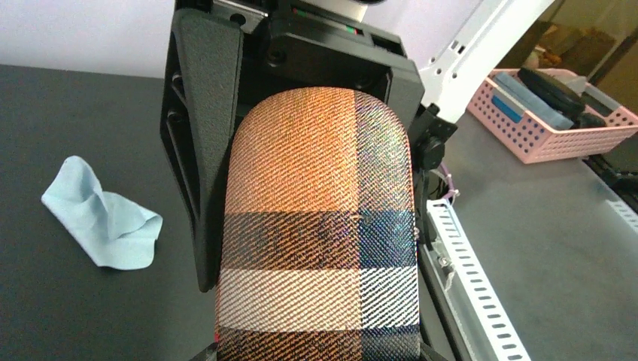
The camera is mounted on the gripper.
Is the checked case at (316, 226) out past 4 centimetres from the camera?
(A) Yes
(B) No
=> (A)
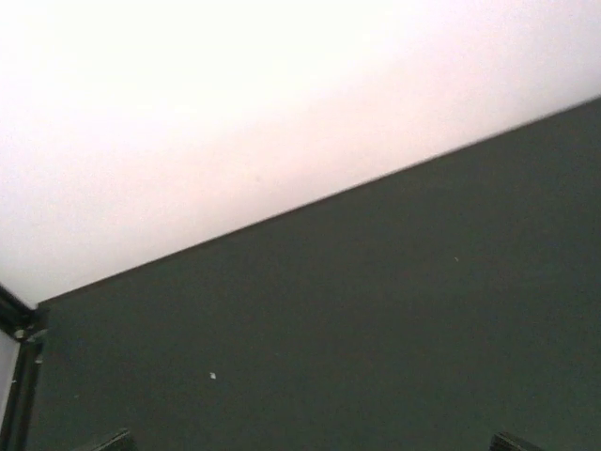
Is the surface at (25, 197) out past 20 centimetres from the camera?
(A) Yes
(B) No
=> (A)
